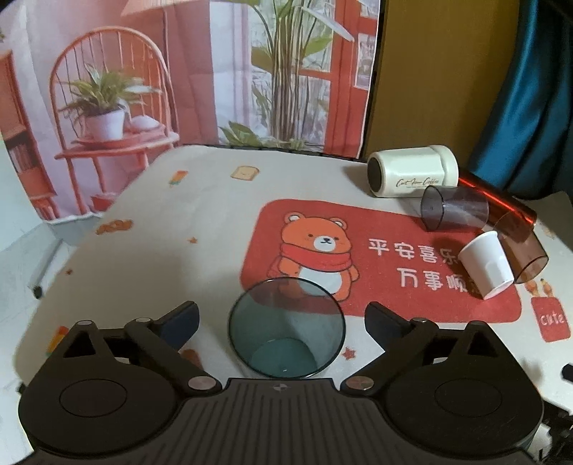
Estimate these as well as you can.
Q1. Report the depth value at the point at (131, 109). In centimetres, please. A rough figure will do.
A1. 56

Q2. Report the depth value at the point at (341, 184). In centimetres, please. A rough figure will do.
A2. 42

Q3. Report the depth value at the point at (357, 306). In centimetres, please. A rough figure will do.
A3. 26

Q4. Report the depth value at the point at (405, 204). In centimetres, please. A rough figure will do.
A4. 39

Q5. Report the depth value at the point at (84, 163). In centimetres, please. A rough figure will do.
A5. 65

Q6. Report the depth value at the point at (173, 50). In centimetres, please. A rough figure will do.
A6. 47

